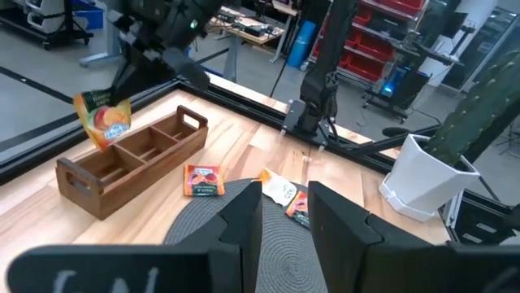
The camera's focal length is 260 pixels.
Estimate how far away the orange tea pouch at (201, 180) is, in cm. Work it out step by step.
Physical span: about 6.6 cm
Edge pixels: (184, 180), (223, 180)
Span in pixels = 223 - 184 = 39 px
Distance = focal length * physical span / span in pixels = 260 * 6.6 / 39 = 44.0 cm
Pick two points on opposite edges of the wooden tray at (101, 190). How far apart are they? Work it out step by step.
Physical span: about 24.7 cm
Edge pixels: (65, 195), (206, 133)
Span in pixels = sqrt((206 - 65)^2 + (195 - 133)^2) = 154 px
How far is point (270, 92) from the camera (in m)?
3.18
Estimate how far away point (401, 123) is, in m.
3.77
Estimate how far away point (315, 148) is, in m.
0.68
